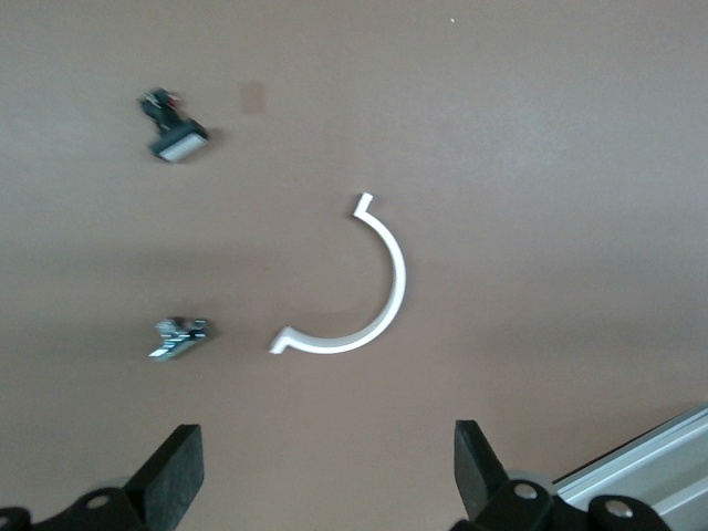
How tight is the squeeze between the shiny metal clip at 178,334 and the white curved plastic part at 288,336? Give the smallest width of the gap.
3 inches.

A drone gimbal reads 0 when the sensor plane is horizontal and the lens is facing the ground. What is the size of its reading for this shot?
11°.

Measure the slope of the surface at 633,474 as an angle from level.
10°.

